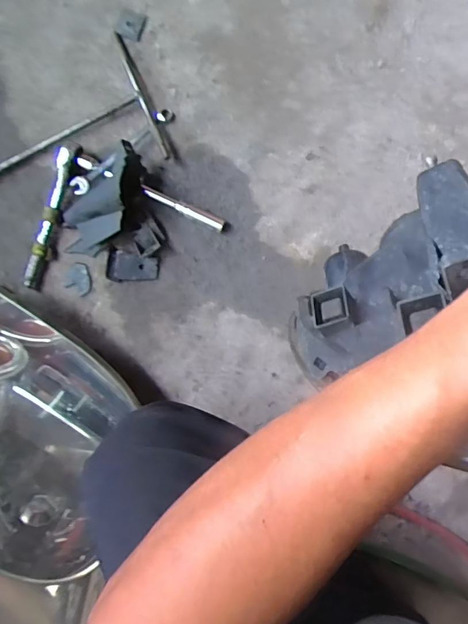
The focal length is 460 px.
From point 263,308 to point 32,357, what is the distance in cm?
28.3

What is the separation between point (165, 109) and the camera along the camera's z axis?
58.8 centimetres

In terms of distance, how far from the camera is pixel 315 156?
22.25 inches

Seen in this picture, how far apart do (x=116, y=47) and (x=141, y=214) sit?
22.7 centimetres

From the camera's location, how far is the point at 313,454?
0.186 metres

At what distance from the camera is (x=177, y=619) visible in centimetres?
18.4

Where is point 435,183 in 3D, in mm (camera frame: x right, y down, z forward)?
(127, -82, 289)

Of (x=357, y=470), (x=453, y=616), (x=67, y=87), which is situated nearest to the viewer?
(x=357, y=470)

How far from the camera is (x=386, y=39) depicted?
0.553 meters

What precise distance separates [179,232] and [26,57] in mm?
338

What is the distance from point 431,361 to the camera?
0.177 m

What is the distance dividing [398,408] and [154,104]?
0.536 meters

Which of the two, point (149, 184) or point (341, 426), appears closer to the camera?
point (341, 426)

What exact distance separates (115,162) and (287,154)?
0.695ft

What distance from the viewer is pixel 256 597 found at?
18.5 centimetres

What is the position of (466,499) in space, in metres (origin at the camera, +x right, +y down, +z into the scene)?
(0.279, 0.225, 0.548)

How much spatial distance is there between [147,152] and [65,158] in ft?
0.348

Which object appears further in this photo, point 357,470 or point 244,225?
point 244,225

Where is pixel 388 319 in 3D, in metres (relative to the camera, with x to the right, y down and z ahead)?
(0.091, 0.004, 0.270)

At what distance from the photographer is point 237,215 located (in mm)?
575

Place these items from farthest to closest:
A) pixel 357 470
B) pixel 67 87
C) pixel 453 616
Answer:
pixel 67 87
pixel 453 616
pixel 357 470

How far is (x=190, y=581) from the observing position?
184 millimetres

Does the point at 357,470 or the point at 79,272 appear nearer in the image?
the point at 357,470
